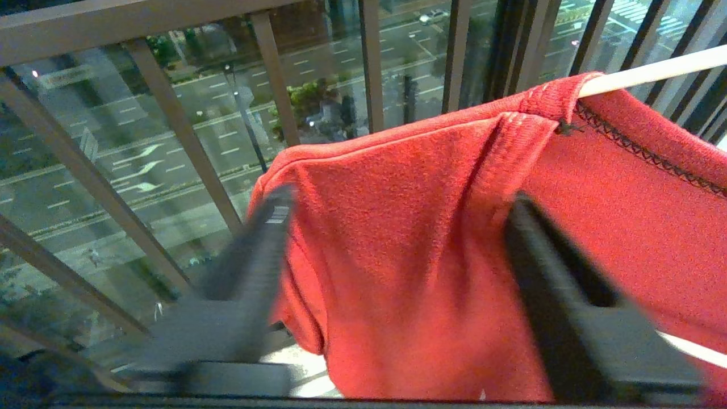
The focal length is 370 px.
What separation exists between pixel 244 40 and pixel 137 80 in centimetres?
14.0

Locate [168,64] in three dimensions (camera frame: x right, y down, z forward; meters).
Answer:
(-0.240, -0.175, 0.448)

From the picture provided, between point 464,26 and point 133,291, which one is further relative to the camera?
point 133,291

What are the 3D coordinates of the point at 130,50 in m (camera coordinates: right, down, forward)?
(-0.266, -0.178, 0.415)

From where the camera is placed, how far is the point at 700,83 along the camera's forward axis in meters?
0.80

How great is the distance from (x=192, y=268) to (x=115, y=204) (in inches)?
8.03

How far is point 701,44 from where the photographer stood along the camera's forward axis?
0.71 m

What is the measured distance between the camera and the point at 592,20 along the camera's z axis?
58.2 cm

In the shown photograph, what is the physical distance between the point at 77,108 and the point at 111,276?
1.103 ft

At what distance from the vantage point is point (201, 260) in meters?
0.71

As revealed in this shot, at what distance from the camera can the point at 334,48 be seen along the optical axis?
1.653 ft

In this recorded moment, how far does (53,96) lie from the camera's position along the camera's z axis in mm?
430

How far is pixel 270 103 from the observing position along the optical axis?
53.6 cm

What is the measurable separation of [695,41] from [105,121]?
1.01 m

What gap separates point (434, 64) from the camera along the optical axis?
56.3 cm

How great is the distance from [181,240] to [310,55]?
396 millimetres

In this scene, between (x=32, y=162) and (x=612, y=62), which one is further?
(x=612, y=62)

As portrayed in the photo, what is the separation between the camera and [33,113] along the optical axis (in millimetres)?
430

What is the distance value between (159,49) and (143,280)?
447mm

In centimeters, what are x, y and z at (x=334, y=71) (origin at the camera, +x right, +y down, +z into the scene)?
(-4.4, -19.6, 53.2)

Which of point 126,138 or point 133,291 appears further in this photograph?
point 133,291
